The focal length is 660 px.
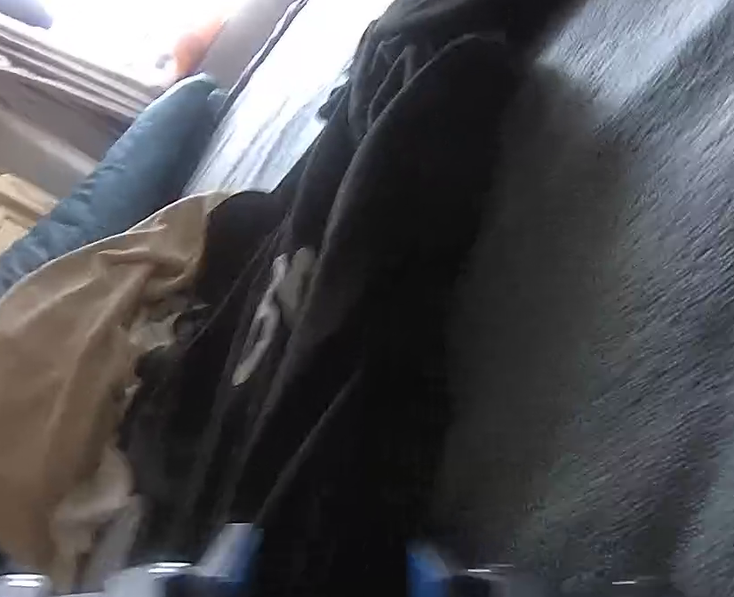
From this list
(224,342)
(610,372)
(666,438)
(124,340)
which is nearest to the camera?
(666,438)

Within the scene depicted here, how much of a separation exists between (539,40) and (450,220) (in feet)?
0.334

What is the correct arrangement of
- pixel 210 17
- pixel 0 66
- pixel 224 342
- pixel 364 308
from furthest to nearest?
pixel 210 17, pixel 0 66, pixel 224 342, pixel 364 308

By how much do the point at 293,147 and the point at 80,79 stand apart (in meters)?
1.855

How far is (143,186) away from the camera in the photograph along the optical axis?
128.1 centimetres

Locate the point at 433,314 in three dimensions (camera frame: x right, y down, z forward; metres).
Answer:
(0.020, 0.005, 0.197)

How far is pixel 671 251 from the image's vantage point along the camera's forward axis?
0.450 feet

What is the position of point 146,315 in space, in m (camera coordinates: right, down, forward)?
(-0.220, 0.014, 0.639)

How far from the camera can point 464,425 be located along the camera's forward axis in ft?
0.548

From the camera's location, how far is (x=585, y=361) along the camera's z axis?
0.143 metres

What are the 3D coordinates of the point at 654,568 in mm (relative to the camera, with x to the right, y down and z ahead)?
(50, 45, 100)

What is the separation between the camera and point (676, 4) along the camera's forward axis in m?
0.178

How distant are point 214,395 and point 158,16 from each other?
2.534 m

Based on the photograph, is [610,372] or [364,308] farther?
[364,308]

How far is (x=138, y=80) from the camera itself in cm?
216.4

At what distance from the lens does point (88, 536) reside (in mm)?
521

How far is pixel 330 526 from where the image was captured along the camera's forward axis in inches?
5.75

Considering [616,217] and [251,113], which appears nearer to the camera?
[616,217]

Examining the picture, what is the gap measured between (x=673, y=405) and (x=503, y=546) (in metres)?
0.047

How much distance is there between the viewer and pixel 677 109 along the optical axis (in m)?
0.157

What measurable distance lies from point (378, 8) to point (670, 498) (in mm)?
566

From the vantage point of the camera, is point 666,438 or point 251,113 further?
point 251,113

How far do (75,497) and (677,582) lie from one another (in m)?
0.573
